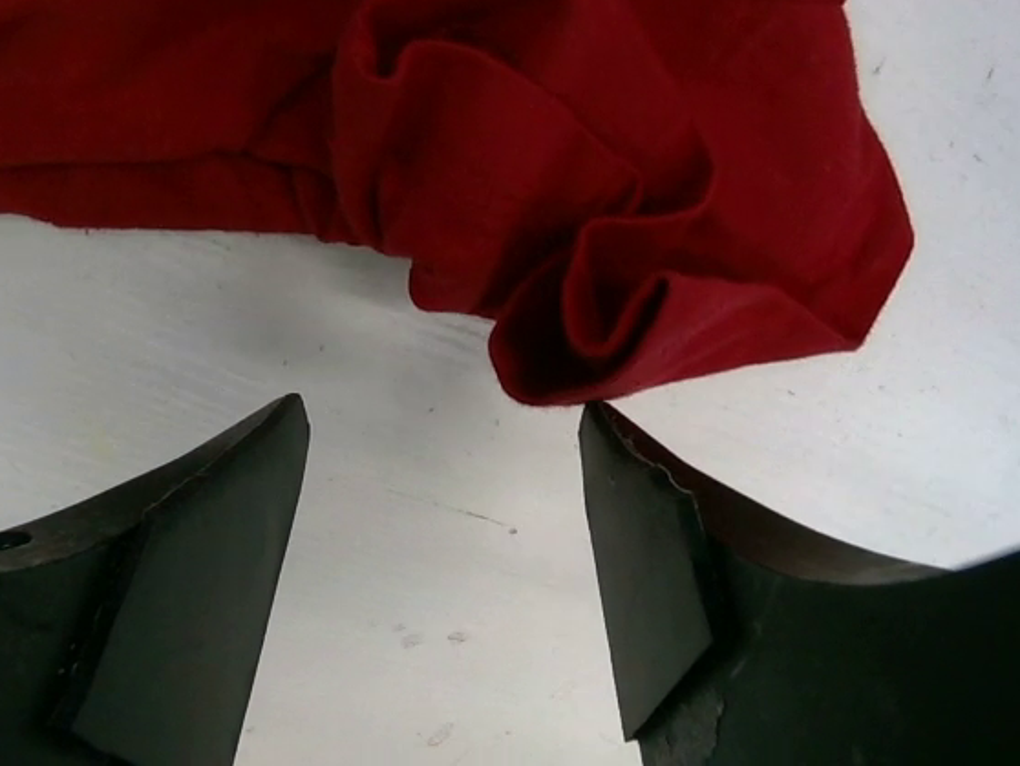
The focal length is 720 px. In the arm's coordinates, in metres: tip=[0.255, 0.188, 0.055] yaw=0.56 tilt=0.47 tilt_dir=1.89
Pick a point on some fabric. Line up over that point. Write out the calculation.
Fabric: at (574, 99)
Going straight down, the gripper lands at: (429, 335)
Gap right in the picture ≈ 0.027 m
Gap up in the picture ≈ 0.062 m
Picture right, in the arm's axes = (cos(yaw), sin(yaw)) = (cos(0.56), sin(0.56)) = (0.847, 0.531)
Picture up, in the arm's axes = (-sin(yaw), cos(yaw)) = (-0.531, 0.847)
Move = gap right · picture right + gap up · picture up = 0.027 · (0.847, 0.531) + 0.062 · (-0.531, 0.847) = (-0.010, 0.067) m
New position = tip + move = (0.255, 0.188) + (-0.010, 0.067) = (0.245, 0.255) m
Length of the move = √((-0.010)² + 0.067²) = 0.068 m
Already lined up (within 0.02 m)? 0.068 ≥ 0.02, so no
